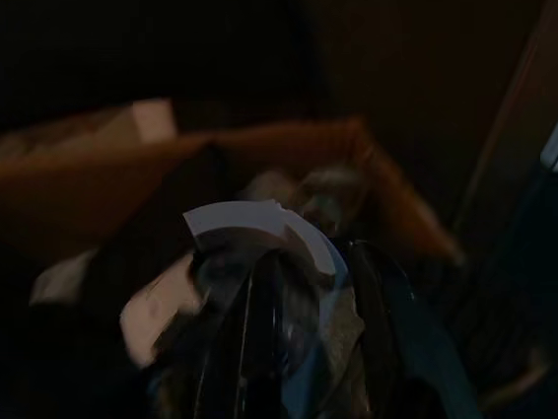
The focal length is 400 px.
### Where in the image can you see the white curved strip? Format: JSON
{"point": [259, 226]}

### Could you estimate how far pixel <458, 277> is from the camera in millimeters? A rough figure will do. Format: JSON
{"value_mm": 293}

### Camera distance of pixel <409, 309> in millimeters? A rough figure will do. Format: JSON
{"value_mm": 79}

